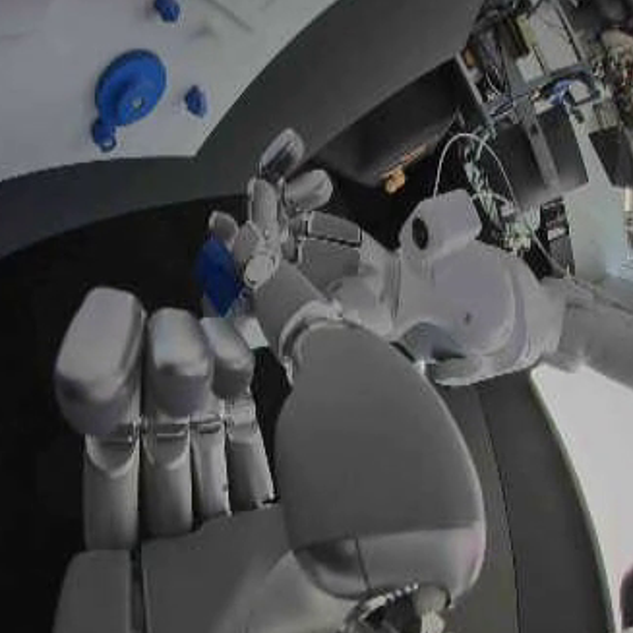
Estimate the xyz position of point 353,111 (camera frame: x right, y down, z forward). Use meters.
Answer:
(0.094, -0.372, 0.537)

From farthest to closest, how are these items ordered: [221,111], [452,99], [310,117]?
[452,99]
[310,117]
[221,111]

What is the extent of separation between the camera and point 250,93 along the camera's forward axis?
0.281 meters

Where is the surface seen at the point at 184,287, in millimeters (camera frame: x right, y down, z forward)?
(-402, -80, 742)

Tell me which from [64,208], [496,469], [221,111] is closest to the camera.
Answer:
[64,208]

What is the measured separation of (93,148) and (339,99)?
0.424 m

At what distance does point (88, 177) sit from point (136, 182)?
81 mm

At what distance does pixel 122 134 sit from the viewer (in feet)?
0.602

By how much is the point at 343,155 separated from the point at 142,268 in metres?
1.045

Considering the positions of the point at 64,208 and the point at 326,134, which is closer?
the point at 64,208

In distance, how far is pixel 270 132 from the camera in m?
0.410

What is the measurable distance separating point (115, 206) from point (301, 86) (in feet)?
0.958

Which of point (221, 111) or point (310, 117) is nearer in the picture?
point (221, 111)

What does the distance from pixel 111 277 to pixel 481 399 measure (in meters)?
2.489

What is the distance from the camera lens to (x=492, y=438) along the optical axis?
5.413ft

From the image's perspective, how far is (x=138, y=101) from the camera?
0.488ft

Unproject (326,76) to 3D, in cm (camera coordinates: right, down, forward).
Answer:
(2.5, -29.3, 34.6)

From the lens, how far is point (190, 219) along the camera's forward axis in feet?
2.720

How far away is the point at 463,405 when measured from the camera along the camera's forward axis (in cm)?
205.0

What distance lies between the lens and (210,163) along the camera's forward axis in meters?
0.369

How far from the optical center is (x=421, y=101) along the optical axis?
1.054 meters

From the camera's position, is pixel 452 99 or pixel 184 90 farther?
pixel 452 99

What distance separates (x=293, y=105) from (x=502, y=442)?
2078mm
